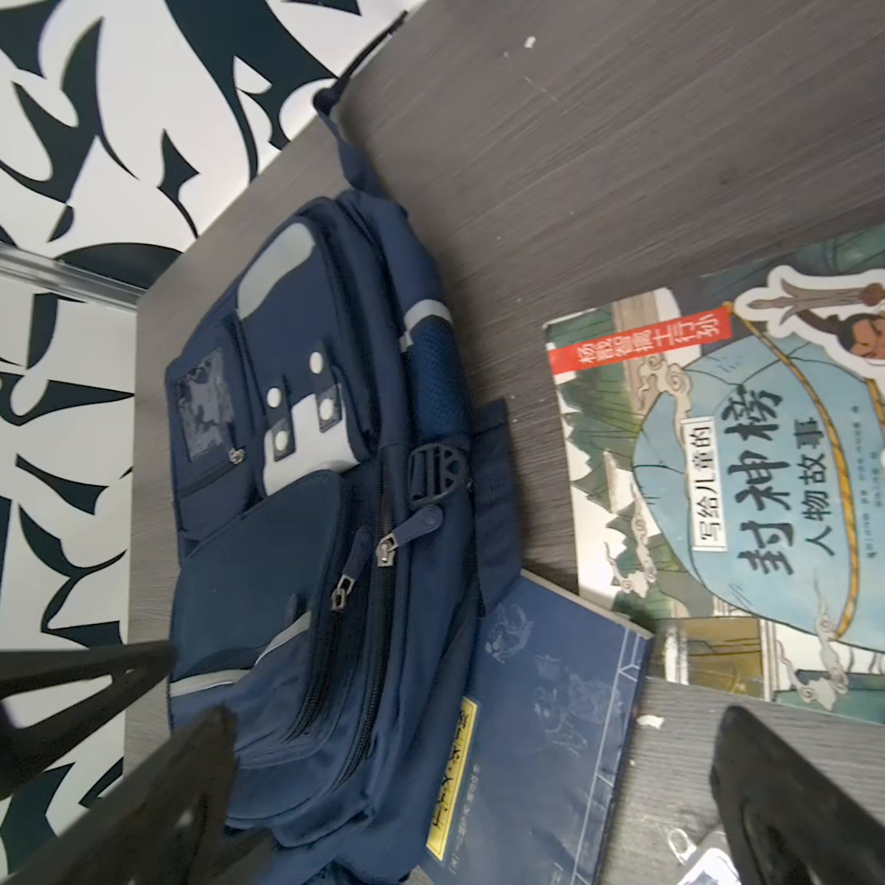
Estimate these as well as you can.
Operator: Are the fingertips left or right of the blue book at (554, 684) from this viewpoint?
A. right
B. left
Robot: B.
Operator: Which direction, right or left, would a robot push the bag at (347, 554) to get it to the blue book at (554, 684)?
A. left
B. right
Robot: B.
